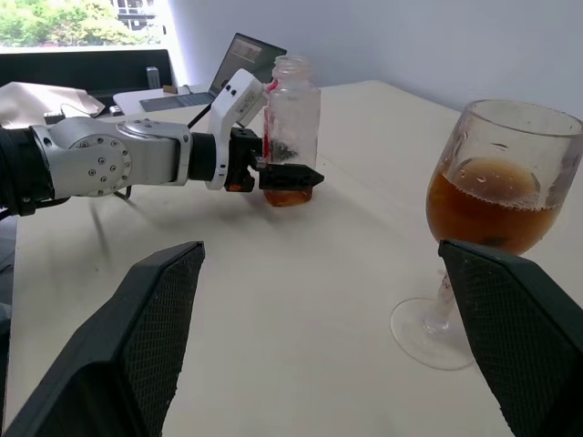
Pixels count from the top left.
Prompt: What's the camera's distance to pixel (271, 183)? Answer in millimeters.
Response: Pixel (271, 183) lies at roughly 376 millimeters from the camera.

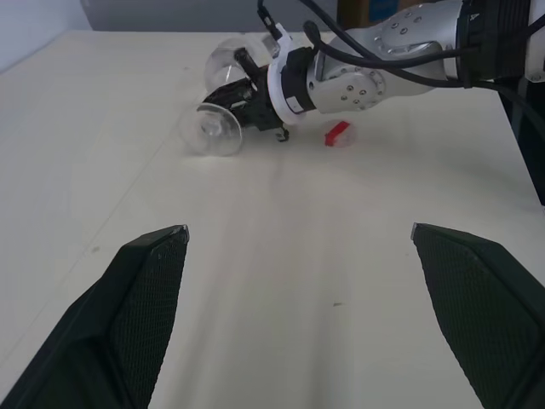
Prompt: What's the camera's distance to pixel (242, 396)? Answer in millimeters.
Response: Pixel (242, 396) lies at roughly 207 millimeters from the camera.

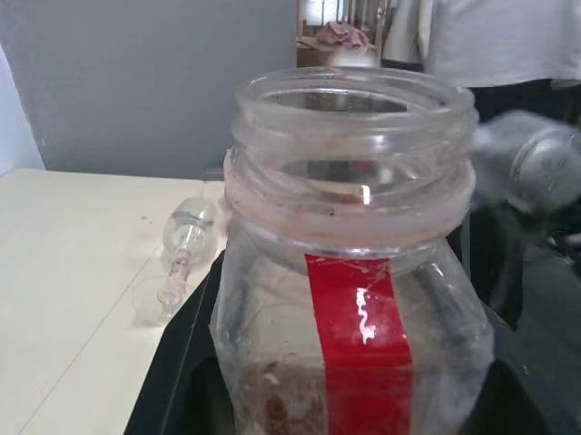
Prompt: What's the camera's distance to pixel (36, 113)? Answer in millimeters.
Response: Pixel (36, 113) lies at roughly 713 millimeters from the camera.

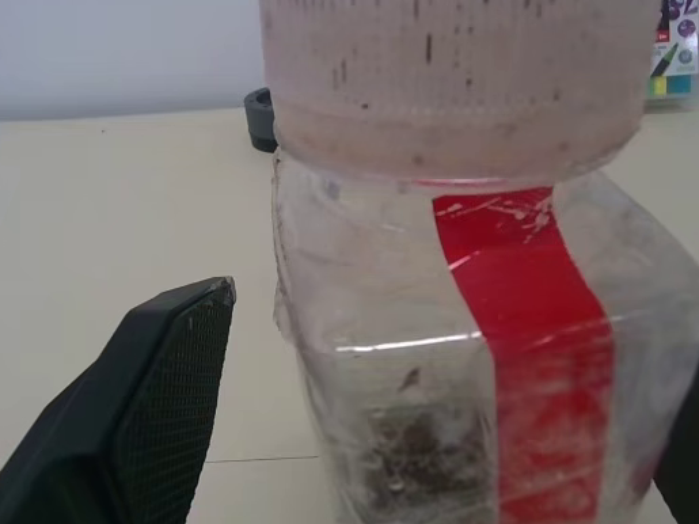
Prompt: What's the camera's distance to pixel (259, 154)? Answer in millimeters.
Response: Pixel (259, 154) lies at roughly 399 millimeters from the camera.

